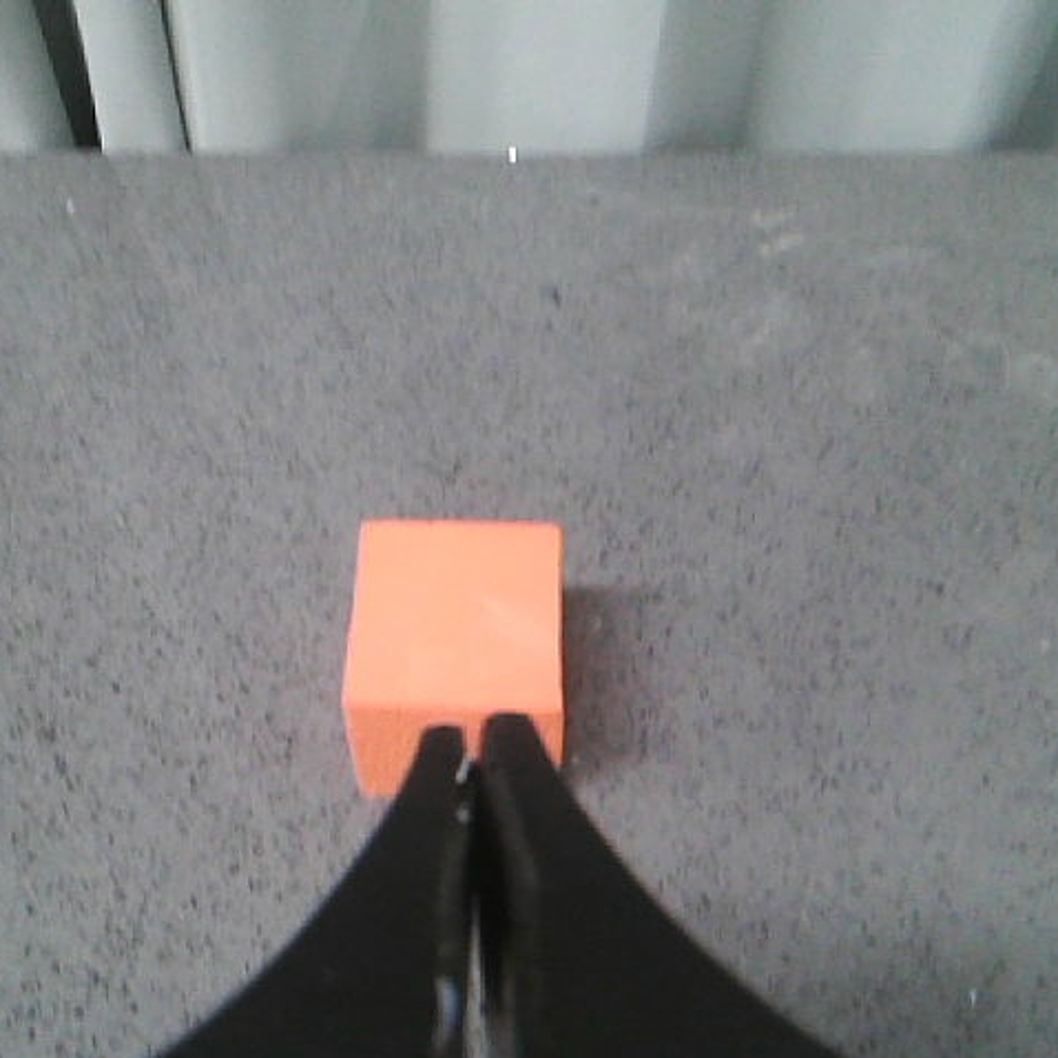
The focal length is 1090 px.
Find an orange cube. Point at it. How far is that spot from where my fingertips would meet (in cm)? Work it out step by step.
Where the fingertips would meet: pixel (501, 804), depth: about 11.7 cm
Orange cube: pixel (452, 640), depth: about 29.5 cm
Forward = object depth - fingertip depth = 29.5 - 11.7 = 17.8 cm
Right of the fingertips: about -0.9 cm
Down from the fingertips: about 0.5 cm
Straight-line distance = sqrt(forward^2 + right^2 + down^2) = sqrt(17.8^2 + (-0.9)^2 + 0.5^2) = 17.8 cm
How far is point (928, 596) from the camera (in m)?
0.378
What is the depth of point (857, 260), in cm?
49.5
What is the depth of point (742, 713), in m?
0.349
